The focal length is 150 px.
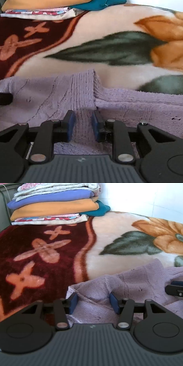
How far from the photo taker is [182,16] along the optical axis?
1.145ft

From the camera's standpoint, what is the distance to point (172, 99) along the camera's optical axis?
152 millimetres

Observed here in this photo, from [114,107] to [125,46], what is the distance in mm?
189

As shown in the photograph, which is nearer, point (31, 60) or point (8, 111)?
point (8, 111)

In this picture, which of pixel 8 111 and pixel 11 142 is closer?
pixel 11 142

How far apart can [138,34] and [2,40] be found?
0.400m

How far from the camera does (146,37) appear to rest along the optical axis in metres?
0.322

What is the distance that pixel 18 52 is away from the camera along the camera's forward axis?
0.315 metres

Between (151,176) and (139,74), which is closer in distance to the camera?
(151,176)

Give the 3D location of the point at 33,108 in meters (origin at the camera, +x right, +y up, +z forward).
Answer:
(-0.070, -0.022, 0.170)

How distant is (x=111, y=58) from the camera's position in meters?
0.269

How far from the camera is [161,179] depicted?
0.145 ft

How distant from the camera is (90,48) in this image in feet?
1.008

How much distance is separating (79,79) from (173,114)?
0.119 metres

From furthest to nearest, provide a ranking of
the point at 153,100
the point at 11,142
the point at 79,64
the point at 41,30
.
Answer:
the point at 41,30
the point at 79,64
the point at 153,100
the point at 11,142

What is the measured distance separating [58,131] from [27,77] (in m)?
0.169

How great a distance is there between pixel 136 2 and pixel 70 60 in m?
0.494

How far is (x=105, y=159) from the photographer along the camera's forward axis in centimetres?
5.9

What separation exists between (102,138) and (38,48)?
305mm

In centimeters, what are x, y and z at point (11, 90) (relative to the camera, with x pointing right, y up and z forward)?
(-11.4, 0.0, 18.9)

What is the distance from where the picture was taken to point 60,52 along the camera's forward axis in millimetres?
299

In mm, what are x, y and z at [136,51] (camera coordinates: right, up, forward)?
(92, 79, 284)

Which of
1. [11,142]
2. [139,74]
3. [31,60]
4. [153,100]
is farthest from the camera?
[31,60]
